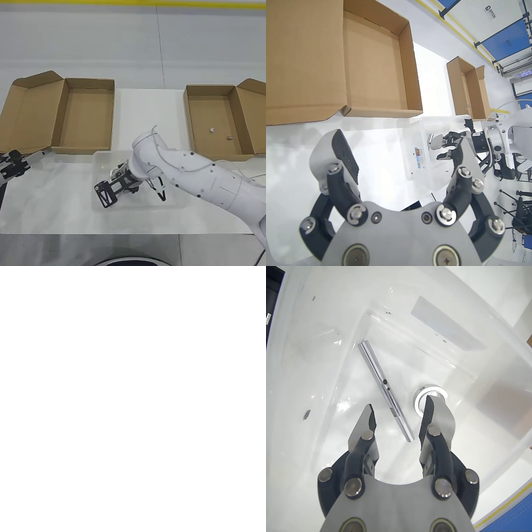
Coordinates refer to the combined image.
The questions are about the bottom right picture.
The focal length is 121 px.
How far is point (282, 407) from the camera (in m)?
0.164
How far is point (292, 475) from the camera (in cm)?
21.4
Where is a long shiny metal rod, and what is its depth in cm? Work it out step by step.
Position in the image: (383, 387)
Edge pixels: (362, 342), (410, 442)
Apparent span = sqrt((410 - 362)**2 + (442 - 342)**2) = 111 px
Real span ~ 16.6 cm
Depth = focal length * real span / apparent span = 121 * 16.6 / 111 = 18.1 cm
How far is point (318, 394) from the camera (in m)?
0.163
